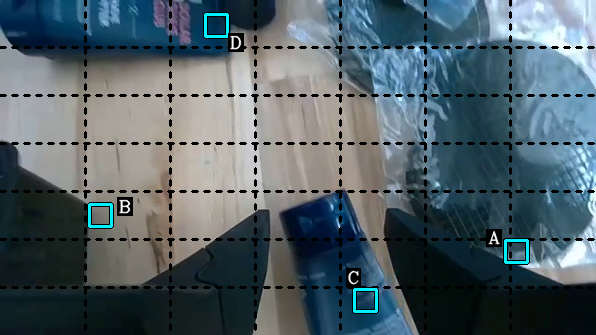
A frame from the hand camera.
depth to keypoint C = 4.1 inches
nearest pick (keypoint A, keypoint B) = keypoint A
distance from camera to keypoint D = 6.1 inches
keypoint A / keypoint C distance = 2.6 inches
